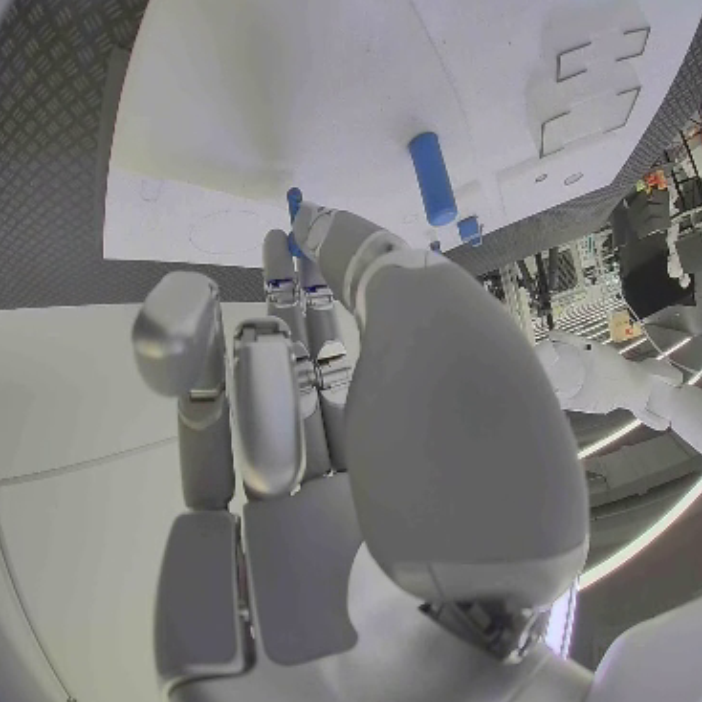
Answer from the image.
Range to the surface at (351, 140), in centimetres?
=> 11.8
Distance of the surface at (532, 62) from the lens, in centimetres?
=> 7.1
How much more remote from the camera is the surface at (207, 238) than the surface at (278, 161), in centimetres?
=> 6.1
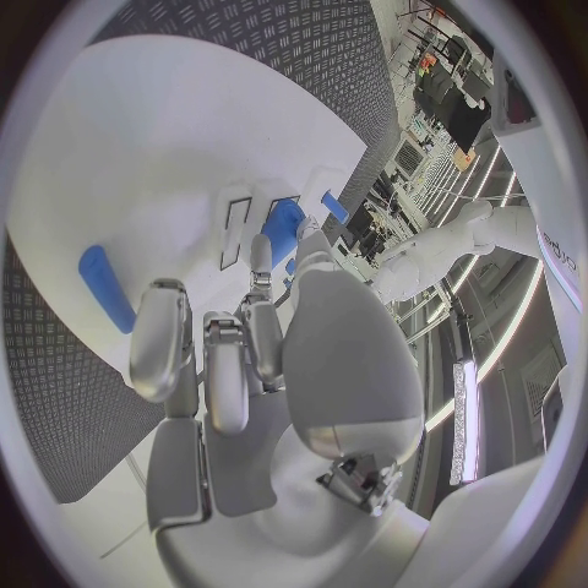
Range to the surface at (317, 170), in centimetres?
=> 16.7
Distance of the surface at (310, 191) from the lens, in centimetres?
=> 18.6
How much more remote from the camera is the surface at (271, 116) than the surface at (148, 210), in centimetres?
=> 2.1
